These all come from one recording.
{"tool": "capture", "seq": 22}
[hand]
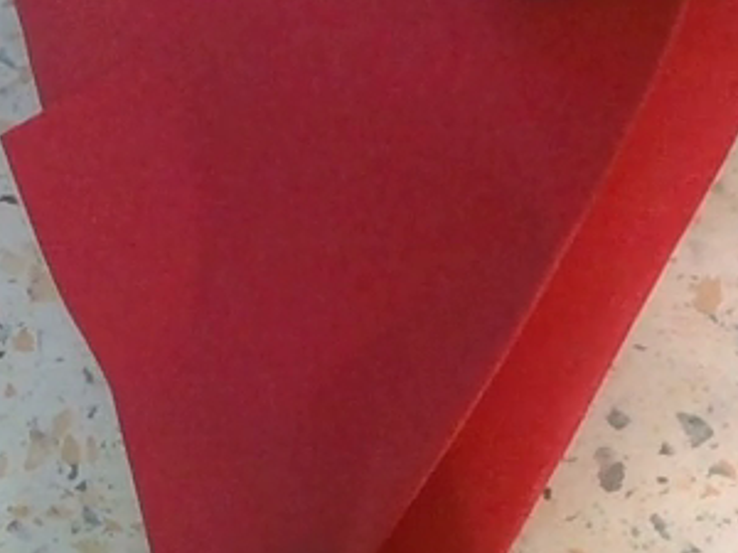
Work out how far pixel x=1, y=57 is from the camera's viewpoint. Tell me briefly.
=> Somewhere near 111 millimetres.
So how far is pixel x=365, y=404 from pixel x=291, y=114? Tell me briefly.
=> ~32 millimetres
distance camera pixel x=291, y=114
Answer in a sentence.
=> That's 102 millimetres.
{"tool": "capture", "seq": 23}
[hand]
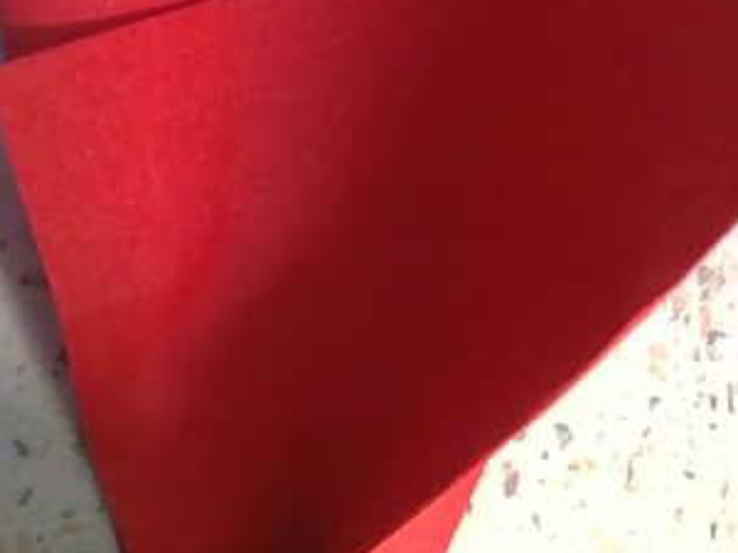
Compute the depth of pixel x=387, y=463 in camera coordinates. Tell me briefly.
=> About 90 millimetres from the camera.
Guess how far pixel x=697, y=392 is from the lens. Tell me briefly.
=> Roughly 136 millimetres.
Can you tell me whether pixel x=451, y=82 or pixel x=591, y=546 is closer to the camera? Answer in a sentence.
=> Pixel x=451, y=82 is closest.
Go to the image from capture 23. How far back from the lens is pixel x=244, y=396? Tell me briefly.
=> About 84 millimetres.
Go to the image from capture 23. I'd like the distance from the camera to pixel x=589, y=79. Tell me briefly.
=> 89 millimetres, roughly.
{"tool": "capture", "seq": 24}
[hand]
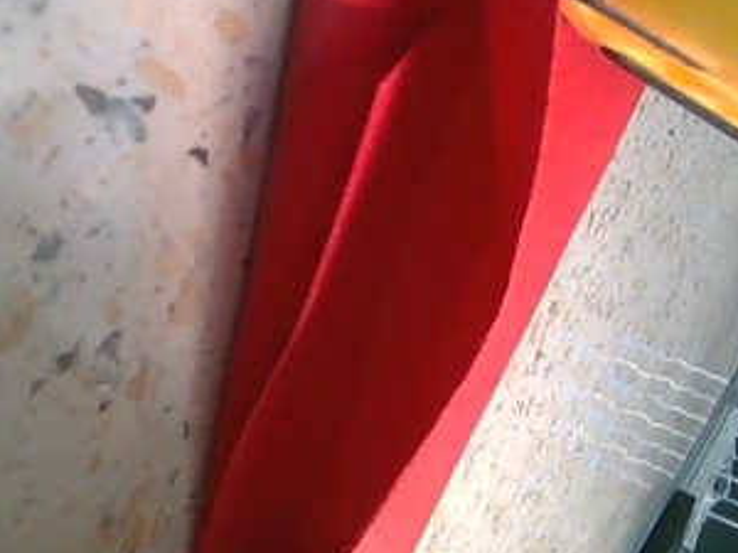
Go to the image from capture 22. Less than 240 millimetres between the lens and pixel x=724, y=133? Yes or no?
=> yes
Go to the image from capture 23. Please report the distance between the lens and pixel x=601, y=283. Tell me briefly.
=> About 91 millimetres from the camera.
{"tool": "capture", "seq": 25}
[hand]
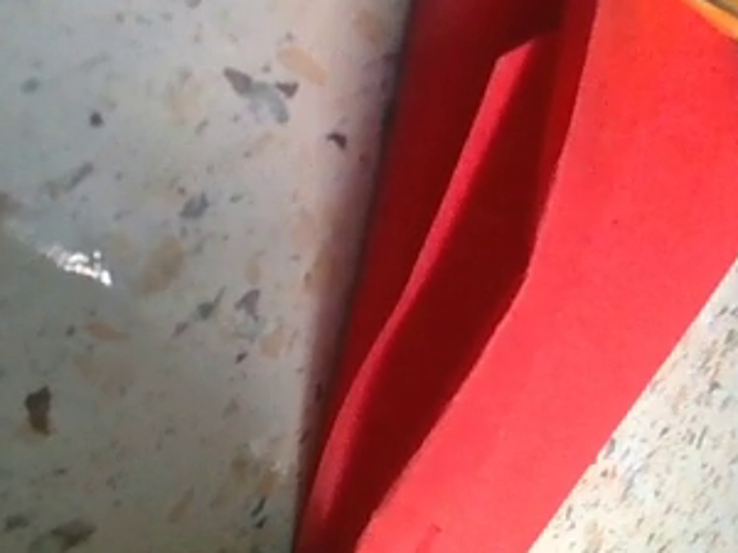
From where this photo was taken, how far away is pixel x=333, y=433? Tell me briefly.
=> Looks like 84 millimetres.
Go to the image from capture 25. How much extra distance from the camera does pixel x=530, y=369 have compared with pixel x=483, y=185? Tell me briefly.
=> 25 millimetres, approximately.
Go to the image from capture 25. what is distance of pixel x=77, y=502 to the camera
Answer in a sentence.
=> It's about 68 millimetres away.
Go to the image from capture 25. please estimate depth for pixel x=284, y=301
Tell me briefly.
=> About 75 millimetres.
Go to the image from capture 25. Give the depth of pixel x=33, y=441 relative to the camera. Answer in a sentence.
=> That's 63 millimetres.
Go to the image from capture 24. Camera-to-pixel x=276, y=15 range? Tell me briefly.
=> Roughly 66 millimetres from the viewpoint.
